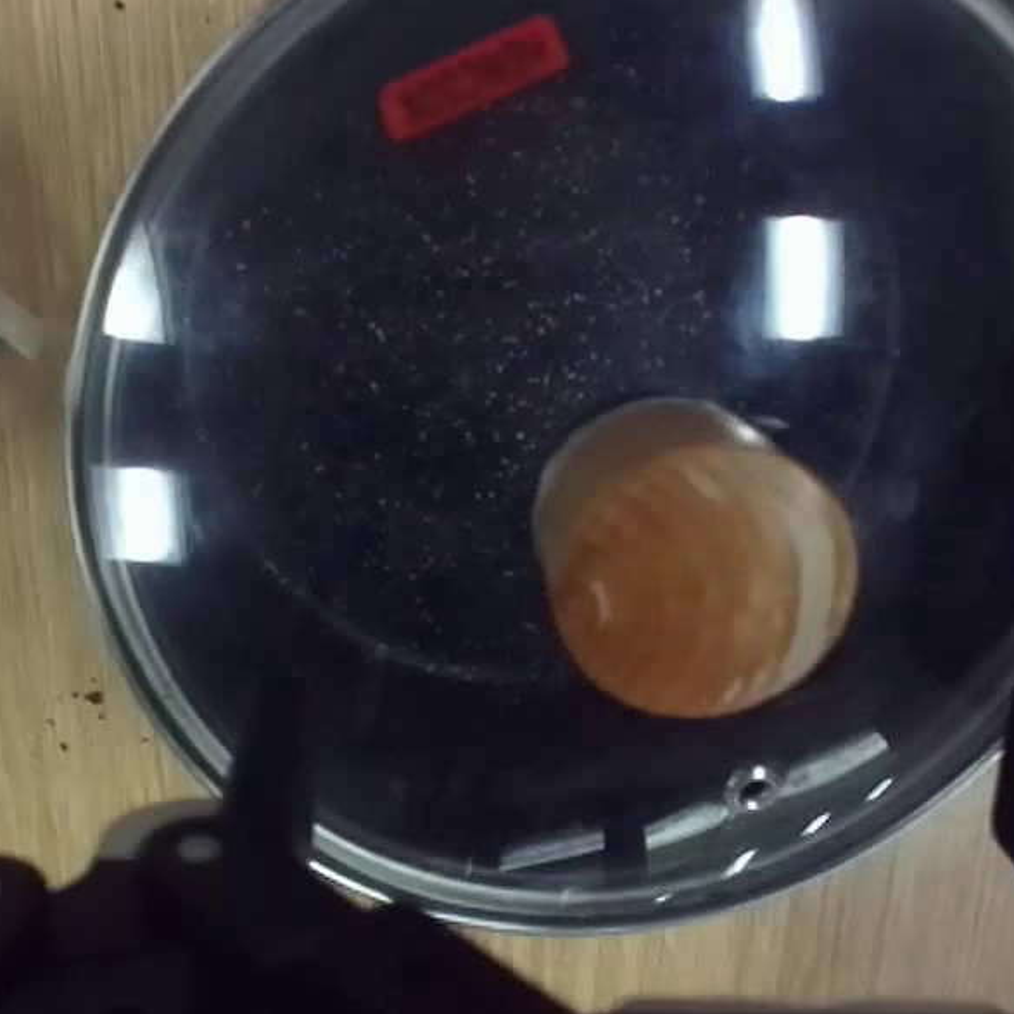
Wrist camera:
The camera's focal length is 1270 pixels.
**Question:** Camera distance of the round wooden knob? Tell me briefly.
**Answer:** I'd say 5.5 inches.

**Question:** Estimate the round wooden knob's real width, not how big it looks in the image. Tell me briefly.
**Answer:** Best guess: 1.6 inches.

